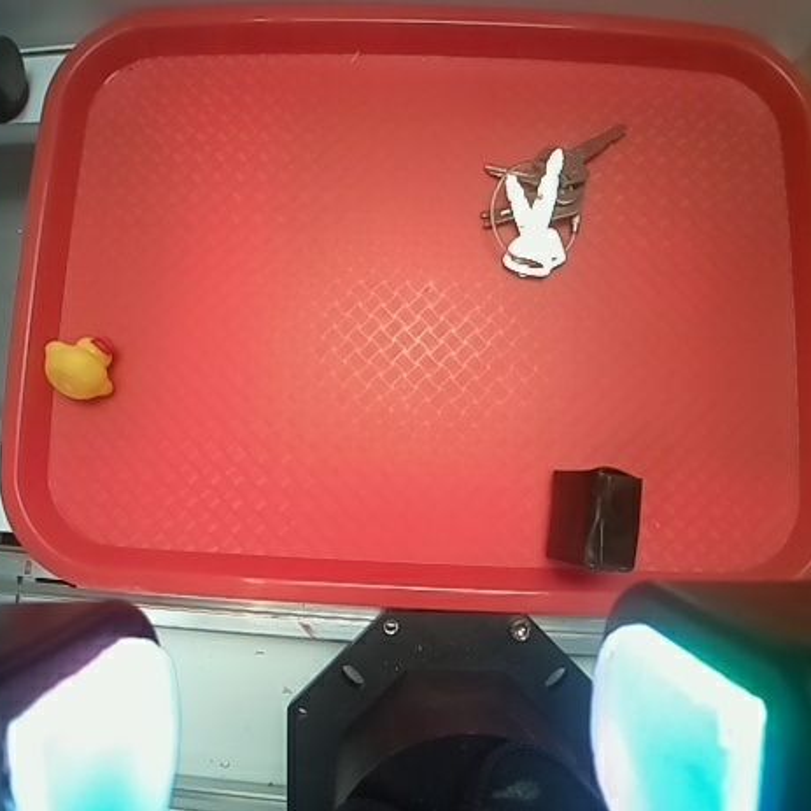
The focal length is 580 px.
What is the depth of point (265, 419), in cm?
29.1
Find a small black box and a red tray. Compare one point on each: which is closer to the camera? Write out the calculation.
Small black box: pixel (594, 519), depth ≈ 22.8 cm
Red tray: pixel (359, 526), depth ≈ 28.5 cm
Depths: 22.8 < 28.5
Closer to the camera: small black box
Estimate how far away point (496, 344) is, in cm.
29.0
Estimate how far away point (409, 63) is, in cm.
30.7
